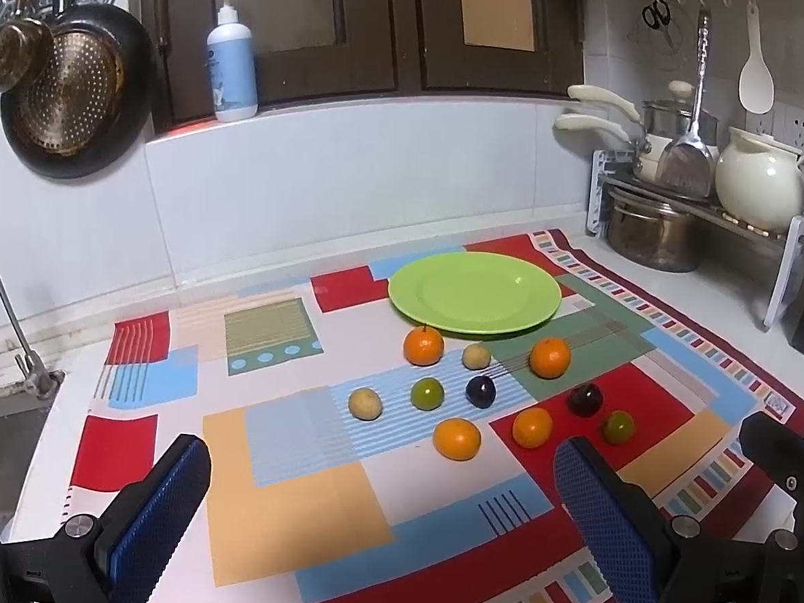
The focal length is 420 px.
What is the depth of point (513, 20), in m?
0.575
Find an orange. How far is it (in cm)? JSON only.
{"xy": [551, 356], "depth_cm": 36.7}
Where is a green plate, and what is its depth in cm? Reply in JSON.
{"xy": [464, 292], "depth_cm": 53.4}
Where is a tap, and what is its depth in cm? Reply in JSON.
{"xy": [41, 381], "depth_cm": 40.6}
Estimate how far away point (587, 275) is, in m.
0.572
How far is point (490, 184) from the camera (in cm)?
62.5
